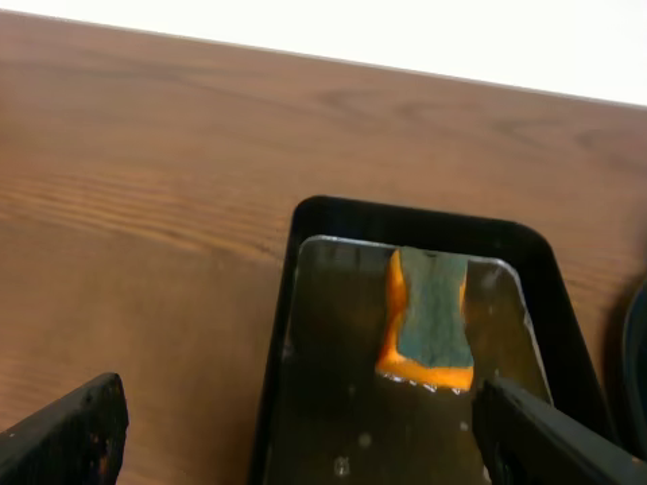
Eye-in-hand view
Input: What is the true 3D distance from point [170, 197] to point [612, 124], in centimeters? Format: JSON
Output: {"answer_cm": 50.5}
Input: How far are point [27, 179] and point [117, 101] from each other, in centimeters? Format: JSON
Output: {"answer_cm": 13.6}
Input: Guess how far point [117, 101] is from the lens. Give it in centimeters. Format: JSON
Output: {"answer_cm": 44.8}
